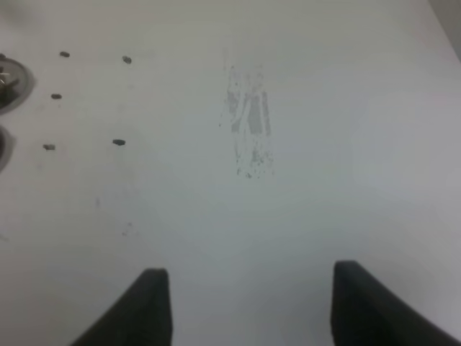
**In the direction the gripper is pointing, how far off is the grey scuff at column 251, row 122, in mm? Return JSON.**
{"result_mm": 367}

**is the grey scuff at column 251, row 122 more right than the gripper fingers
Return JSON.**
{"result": true}

